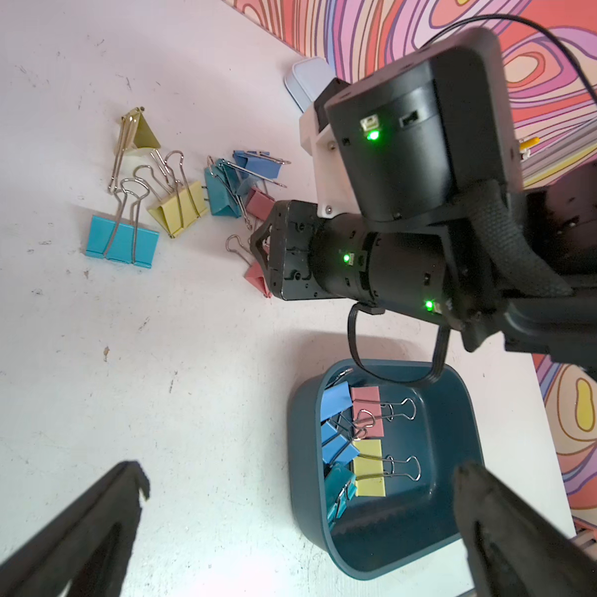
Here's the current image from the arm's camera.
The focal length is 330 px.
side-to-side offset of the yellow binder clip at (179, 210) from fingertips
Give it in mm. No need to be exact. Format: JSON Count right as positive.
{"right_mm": -109}

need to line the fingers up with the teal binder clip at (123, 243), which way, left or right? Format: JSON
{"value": "left"}

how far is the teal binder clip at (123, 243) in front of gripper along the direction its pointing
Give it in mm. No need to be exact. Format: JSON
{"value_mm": 206}

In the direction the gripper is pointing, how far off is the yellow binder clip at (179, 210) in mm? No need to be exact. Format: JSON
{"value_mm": 254}

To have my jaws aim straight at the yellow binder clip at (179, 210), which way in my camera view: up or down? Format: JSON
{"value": "up"}

